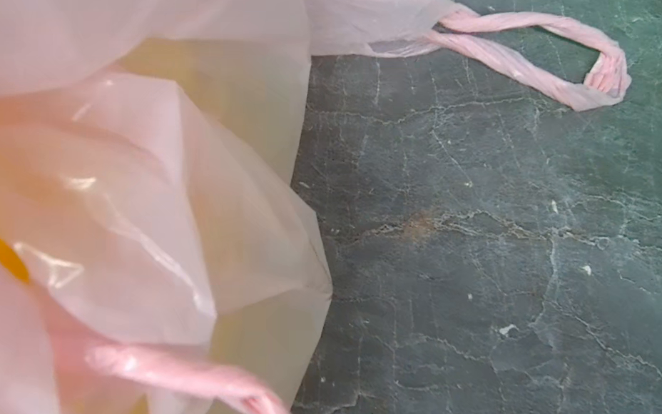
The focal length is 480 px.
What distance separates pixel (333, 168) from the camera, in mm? Somewhere near 225 millimetres.
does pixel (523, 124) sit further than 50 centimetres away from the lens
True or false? False
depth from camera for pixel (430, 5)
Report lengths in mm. It's about 225 millimetres away.
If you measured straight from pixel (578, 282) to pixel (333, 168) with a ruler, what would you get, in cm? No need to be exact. It comes to 12 centimetres.
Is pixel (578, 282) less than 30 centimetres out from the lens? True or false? True
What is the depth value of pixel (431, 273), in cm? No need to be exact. Approximately 21 centimetres.
